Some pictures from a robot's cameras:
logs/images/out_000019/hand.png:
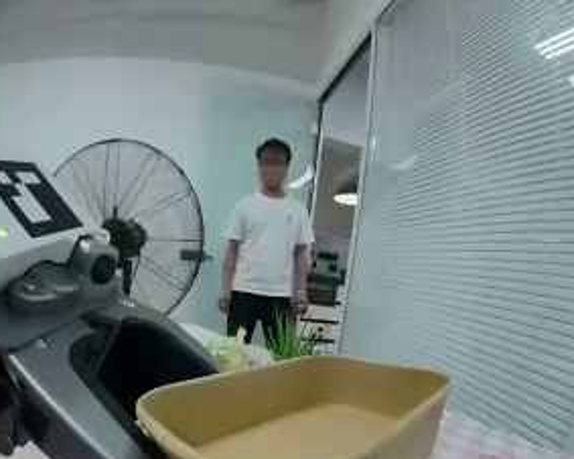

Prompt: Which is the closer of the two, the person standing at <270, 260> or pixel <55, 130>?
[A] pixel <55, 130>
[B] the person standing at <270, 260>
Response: B

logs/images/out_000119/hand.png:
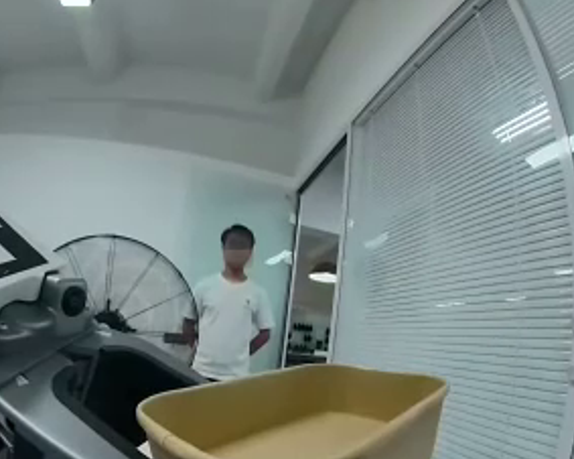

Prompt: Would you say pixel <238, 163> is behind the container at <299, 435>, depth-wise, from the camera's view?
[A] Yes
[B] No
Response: A

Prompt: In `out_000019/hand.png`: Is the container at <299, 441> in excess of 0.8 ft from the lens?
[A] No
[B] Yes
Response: A

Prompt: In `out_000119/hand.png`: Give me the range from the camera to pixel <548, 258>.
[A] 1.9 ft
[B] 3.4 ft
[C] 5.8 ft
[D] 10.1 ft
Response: A

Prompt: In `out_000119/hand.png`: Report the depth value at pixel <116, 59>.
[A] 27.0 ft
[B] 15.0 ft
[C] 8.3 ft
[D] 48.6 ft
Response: C

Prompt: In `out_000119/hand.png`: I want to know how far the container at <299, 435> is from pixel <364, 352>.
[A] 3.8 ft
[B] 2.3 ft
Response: A

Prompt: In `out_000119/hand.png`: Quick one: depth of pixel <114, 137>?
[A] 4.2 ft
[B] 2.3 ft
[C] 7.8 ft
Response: C

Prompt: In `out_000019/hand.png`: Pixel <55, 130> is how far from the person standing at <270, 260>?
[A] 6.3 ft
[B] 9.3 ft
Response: A

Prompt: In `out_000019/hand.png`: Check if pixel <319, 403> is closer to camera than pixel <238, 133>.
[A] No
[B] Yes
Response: B

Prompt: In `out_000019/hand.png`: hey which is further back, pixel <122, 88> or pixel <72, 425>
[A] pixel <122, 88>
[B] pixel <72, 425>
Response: A

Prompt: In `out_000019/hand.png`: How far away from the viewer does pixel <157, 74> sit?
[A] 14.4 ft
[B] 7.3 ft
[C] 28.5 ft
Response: B

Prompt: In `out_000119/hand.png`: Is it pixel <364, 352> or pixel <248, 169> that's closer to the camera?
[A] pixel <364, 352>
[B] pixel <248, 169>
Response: A

